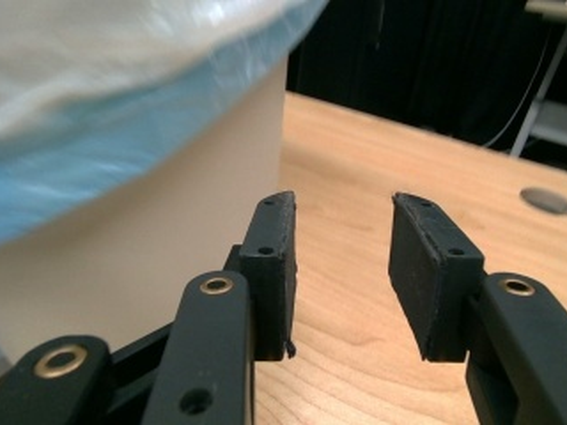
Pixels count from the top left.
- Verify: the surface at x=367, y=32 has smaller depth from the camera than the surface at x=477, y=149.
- No.
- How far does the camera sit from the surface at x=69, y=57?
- 94 millimetres.
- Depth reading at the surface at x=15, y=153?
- 95 millimetres.
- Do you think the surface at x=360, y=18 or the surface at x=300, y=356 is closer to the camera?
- The surface at x=300, y=356.
